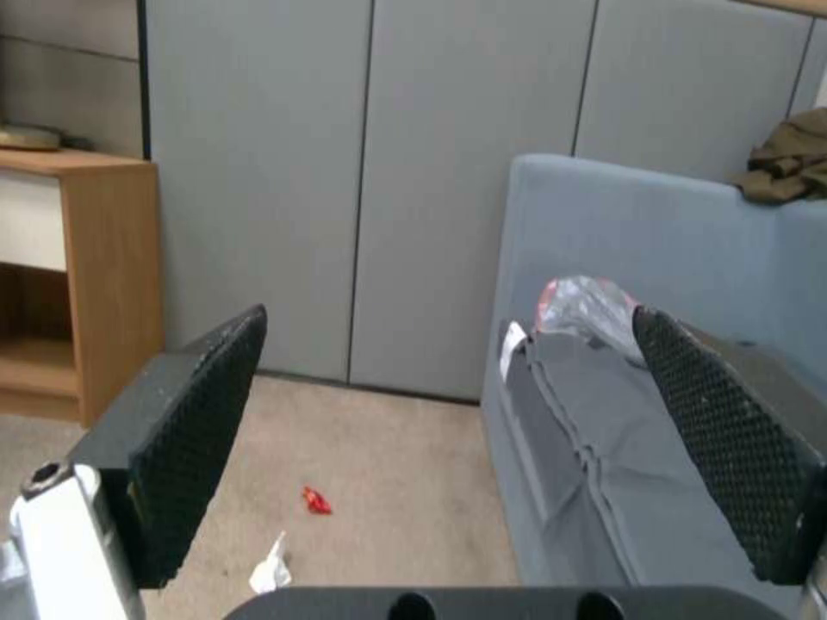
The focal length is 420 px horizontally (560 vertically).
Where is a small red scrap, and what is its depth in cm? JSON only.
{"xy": [317, 505], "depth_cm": 85.7}
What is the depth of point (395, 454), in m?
1.047
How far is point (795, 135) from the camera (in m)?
1.046
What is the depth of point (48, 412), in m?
1.032
